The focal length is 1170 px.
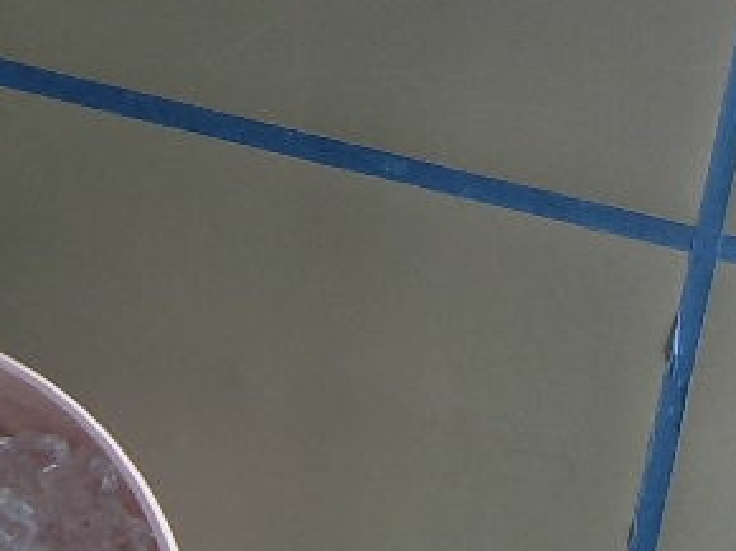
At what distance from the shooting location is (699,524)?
0.425 m

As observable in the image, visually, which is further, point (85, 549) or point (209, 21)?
point (209, 21)

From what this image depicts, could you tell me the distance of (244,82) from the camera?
0.448m

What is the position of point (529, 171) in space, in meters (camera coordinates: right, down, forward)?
(0.061, -0.040, 0.441)

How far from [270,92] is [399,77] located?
4.9 cm

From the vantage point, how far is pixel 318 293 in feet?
1.441

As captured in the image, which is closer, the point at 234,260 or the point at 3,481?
the point at 3,481

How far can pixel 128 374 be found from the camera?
1.438 ft

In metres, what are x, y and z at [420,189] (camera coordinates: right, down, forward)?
(0.020, -0.033, 0.442)

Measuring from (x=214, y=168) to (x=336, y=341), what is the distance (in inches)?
3.11

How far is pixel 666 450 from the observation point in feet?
1.406

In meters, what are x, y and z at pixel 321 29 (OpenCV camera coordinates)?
(-0.018, -0.094, 0.450)

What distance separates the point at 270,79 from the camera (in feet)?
1.471

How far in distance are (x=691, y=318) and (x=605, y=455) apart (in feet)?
0.200

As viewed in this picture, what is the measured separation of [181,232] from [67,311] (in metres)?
0.049

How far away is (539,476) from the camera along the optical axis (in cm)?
42.9

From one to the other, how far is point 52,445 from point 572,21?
24.2 cm

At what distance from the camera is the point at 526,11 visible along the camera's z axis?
0.448m

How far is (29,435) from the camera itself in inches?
15.71

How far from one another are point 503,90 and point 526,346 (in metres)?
0.099

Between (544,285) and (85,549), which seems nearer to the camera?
(85,549)
